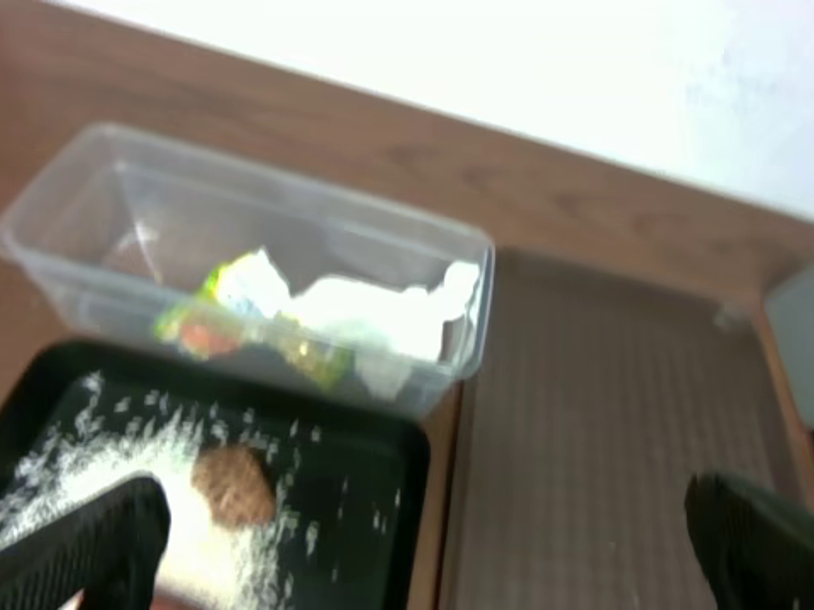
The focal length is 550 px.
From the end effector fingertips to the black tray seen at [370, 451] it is 32.4 cm.
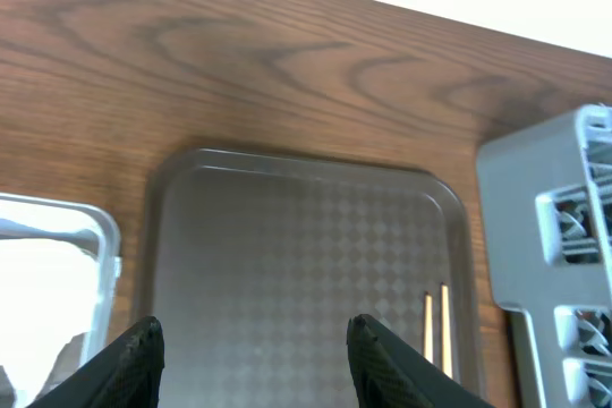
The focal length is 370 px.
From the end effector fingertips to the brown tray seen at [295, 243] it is 22.7 cm.
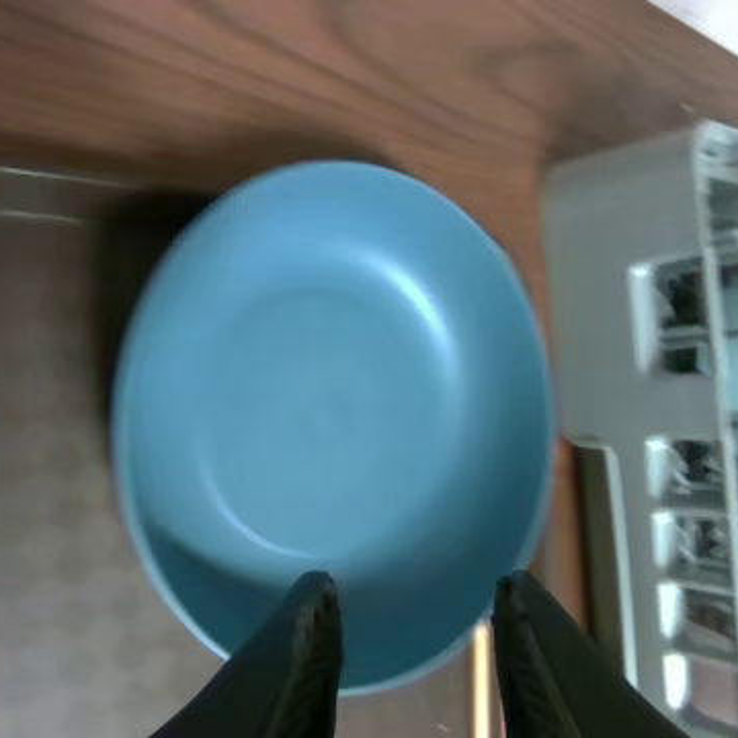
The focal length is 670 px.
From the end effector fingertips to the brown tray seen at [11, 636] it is 18.7 cm.
